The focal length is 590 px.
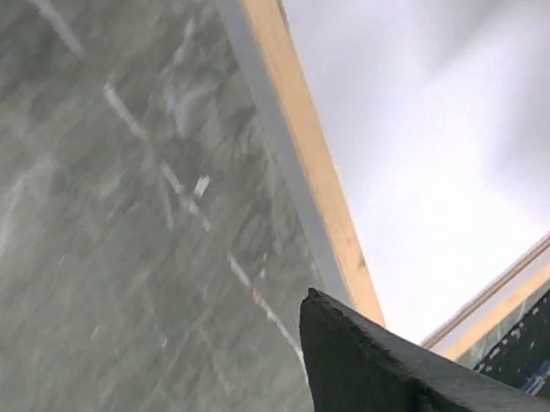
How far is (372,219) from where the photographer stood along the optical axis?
32.4 cm

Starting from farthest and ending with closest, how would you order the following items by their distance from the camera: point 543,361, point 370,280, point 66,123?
point 543,361 → point 370,280 → point 66,123

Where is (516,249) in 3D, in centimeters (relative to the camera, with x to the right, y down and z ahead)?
(15.2, 2.8, 41.0)

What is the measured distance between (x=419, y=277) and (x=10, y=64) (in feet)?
0.855

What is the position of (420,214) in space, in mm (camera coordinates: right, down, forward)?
(79, 5, 346)

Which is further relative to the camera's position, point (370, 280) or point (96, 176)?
point (370, 280)

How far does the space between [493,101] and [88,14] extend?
9.31 inches

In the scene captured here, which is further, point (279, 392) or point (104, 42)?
point (279, 392)

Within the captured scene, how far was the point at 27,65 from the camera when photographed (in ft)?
0.646

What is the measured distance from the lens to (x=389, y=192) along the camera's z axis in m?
0.326

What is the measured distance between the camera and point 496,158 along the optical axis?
36.9 centimetres

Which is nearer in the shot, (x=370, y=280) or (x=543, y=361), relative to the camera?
(x=370, y=280)

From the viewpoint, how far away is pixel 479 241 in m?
0.385

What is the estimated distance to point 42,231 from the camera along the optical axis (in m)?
0.216

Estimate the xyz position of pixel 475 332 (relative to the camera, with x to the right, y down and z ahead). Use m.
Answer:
(0.119, 0.078, 0.381)

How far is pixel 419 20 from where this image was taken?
30.2 cm

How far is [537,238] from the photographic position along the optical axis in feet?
1.378

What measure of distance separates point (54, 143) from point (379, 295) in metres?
0.209

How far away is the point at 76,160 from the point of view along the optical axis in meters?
0.217

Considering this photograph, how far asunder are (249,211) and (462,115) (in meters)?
0.139

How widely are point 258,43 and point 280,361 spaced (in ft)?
0.554

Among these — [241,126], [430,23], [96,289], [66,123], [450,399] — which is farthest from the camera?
[430,23]
